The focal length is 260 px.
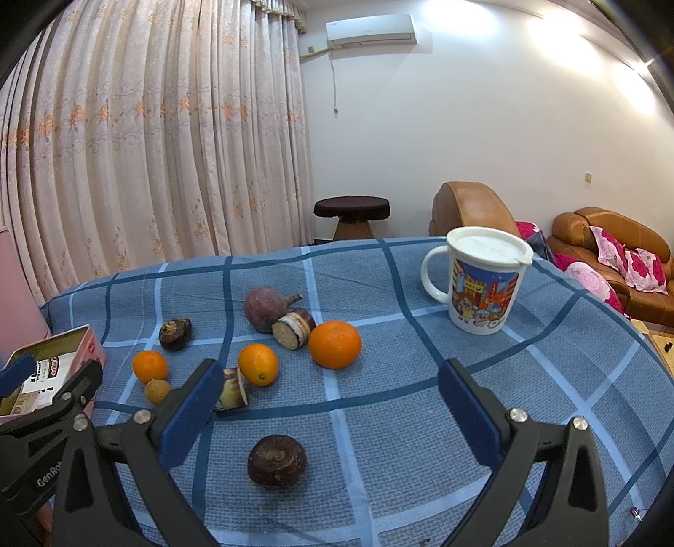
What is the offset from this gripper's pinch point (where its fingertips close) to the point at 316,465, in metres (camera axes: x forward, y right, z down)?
(0.013, -0.010, 0.081)

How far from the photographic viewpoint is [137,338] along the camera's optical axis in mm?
263

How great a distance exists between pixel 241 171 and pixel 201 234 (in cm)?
55.2

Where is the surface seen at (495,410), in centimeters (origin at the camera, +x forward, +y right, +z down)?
(6.5, 5.4, 4.0)

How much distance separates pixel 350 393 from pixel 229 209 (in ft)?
4.994

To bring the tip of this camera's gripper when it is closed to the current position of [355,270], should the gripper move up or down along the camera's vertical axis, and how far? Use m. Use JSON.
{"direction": "up", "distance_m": 0.058}

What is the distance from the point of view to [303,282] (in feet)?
1.017

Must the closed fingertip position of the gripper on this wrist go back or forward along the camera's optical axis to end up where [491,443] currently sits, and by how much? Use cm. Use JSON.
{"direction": "back", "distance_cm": 7.3}

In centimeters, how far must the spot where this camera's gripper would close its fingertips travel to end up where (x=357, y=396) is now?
8.7

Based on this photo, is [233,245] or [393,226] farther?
[393,226]

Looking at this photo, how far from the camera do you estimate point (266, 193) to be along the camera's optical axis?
1879 millimetres

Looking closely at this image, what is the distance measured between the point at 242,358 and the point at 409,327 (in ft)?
0.580

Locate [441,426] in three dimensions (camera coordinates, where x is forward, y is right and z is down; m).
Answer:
(0.159, 0.083, 0.103)

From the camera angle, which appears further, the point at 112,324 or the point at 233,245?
the point at 233,245

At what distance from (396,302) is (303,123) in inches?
92.54

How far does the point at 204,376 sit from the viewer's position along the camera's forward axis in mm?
89

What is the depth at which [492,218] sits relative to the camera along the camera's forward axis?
966 mm

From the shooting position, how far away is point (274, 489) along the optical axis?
125 mm

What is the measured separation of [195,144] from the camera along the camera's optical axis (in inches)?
43.78

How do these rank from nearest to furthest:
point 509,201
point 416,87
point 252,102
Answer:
point 252,102 → point 416,87 → point 509,201

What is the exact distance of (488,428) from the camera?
0.060m

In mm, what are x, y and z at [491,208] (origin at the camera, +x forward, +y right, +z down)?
(996, 764, -373)

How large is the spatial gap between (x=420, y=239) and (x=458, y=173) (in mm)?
2147

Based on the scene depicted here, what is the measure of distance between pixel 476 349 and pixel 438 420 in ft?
0.334

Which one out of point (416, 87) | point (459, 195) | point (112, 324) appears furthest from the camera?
point (416, 87)

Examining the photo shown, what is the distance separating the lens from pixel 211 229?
137.2 cm

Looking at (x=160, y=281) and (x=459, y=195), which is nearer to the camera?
(x=160, y=281)
